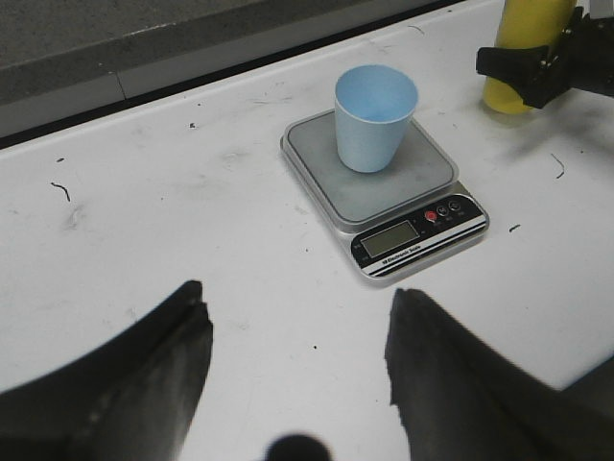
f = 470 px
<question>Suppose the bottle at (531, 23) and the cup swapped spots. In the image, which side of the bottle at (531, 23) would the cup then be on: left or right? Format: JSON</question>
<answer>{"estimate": "right"}</answer>
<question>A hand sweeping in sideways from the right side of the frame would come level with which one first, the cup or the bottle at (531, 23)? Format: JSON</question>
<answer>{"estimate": "the bottle"}</answer>
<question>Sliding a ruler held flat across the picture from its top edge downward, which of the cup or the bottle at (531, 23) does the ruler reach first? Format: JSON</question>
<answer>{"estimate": "the bottle"}</answer>
